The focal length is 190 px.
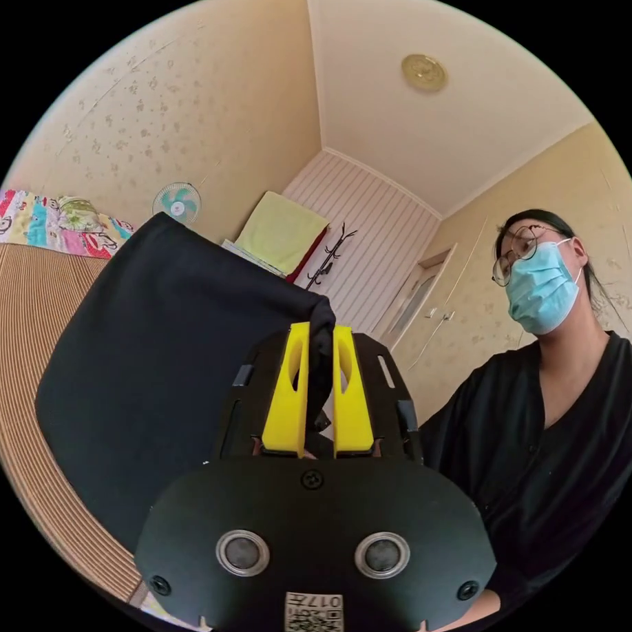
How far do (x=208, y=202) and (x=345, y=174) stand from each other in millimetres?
2437

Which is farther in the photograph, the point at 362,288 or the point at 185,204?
the point at 362,288

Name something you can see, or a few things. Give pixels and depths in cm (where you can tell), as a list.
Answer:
- patterned quilt (49, 226)
- person (539, 418)
- small fan (176, 202): 128.1 cm
- black long pants (160, 355)

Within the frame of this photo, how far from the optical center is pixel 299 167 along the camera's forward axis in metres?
2.883

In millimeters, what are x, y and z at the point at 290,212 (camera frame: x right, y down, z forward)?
(-383, -1548, 2674)

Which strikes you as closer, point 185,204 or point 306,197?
point 185,204

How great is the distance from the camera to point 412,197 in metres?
3.006

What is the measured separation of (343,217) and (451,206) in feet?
6.345

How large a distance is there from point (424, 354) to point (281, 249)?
226.8 centimetres

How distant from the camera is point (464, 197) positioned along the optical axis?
2.148 meters

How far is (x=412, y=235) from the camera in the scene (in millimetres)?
3027

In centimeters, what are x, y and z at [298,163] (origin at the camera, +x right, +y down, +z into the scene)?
(-32.3, -264.5, 277.9)

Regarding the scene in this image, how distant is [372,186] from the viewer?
9.907 feet

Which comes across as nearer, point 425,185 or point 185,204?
point 185,204

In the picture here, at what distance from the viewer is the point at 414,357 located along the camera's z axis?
1493 millimetres

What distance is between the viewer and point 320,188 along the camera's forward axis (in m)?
3.011

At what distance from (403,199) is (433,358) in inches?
123.57

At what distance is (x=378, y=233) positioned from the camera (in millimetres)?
3041
